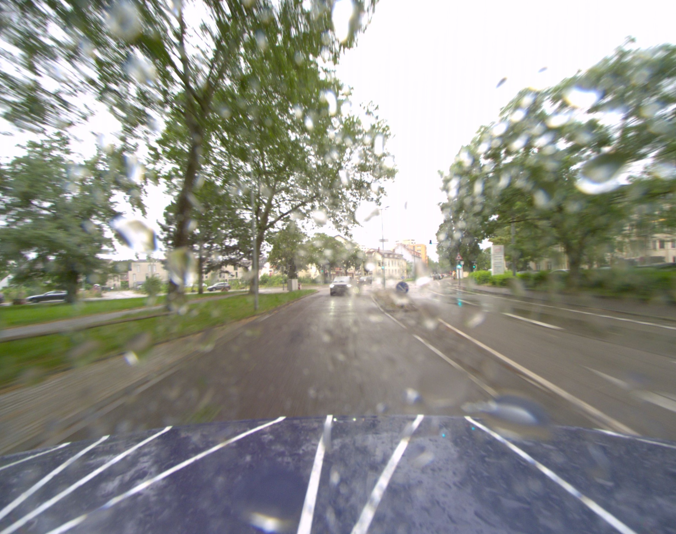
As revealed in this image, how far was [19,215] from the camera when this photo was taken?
20.2 meters

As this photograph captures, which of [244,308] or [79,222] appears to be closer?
[244,308]

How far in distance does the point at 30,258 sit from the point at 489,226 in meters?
39.6

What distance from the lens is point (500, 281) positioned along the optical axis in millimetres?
25511

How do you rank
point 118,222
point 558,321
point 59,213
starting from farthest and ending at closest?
point 118,222
point 59,213
point 558,321

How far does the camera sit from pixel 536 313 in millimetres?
11410

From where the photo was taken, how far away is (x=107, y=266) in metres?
26.0

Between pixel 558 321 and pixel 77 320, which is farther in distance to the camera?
pixel 77 320

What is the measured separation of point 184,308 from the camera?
10.9 meters

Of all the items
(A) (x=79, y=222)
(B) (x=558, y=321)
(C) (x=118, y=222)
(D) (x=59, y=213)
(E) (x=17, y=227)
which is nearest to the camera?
(B) (x=558, y=321)

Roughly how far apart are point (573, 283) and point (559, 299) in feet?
5.39

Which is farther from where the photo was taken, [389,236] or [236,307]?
[389,236]

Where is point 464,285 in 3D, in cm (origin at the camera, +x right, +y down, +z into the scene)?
(1607, 243, 3476)

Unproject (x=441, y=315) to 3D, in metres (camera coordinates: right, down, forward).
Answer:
(4.33, 2.04, 11.28)

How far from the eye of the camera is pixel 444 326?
29.3 ft

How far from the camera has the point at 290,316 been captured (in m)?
11.6

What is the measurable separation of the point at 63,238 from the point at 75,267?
9.29 metres

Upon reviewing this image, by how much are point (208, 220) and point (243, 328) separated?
13907mm

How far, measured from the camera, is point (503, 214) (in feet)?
56.2

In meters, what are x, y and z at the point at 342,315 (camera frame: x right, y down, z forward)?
(0.16, 2.13, 11.54)

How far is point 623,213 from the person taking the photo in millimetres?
12859

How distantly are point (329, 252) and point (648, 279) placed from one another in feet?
169

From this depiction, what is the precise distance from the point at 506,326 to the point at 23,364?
12049 mm
